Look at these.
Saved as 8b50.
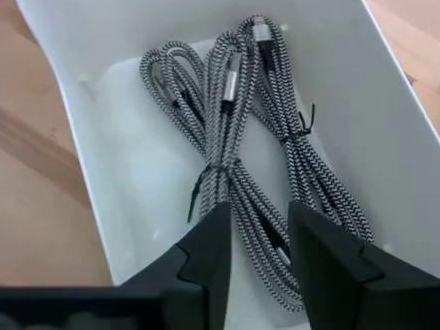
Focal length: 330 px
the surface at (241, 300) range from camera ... 172 millimeters
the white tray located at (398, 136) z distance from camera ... 140 millimeters
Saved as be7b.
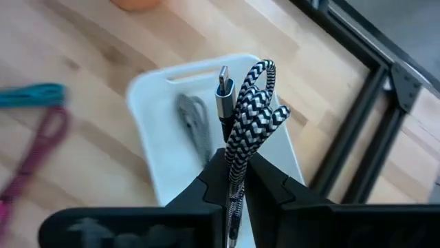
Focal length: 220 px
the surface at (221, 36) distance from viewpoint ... 309 millimeters
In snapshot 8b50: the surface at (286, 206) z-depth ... 186 millimeters
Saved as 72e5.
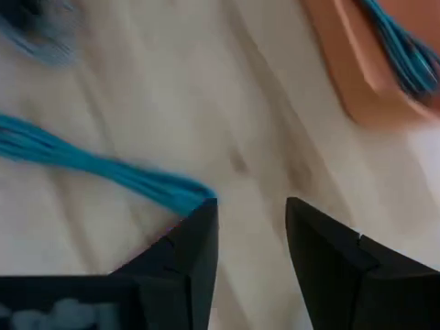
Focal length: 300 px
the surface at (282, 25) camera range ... 234 millimeters
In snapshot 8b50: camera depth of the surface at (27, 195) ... 183 millimeters
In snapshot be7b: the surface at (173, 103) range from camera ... 279 millimeters
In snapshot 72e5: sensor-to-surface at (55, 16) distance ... 218 millimeters
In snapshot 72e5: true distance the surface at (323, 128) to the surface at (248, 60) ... 78 millimeters
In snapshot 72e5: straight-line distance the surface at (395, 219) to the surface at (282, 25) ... 177 millimeters
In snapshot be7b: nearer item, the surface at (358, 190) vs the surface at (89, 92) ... the surface at (89, 92)
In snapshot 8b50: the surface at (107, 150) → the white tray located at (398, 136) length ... 152 millimeters
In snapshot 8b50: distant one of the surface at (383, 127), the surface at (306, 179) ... the surface at (306, 179)
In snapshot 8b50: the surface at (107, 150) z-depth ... 190 millimeters
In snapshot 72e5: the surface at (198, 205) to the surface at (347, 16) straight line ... 190 millimeters
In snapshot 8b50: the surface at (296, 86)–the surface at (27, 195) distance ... 168 millimeters
